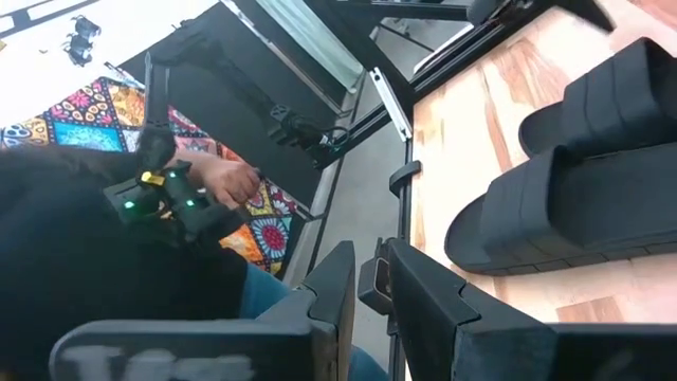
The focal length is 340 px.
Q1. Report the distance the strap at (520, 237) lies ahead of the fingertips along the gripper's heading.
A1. approx. 13.4 centimeters

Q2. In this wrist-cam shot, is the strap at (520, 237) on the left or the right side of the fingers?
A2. right

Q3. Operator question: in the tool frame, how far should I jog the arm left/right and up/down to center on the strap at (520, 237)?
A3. right: 12.6 centimeters, then down: 6.7 centimeters

